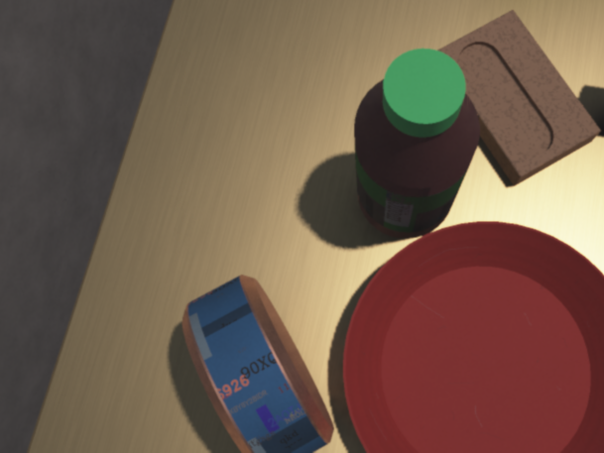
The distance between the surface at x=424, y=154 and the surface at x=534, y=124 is 5.0 inches.
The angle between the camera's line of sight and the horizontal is 75°.
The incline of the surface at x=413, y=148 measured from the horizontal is 63°.
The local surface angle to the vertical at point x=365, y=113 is 27°.
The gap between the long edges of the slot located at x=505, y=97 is 0.9 inches.
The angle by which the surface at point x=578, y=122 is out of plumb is 90°.
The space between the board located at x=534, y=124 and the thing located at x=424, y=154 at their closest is 1.0 inches.
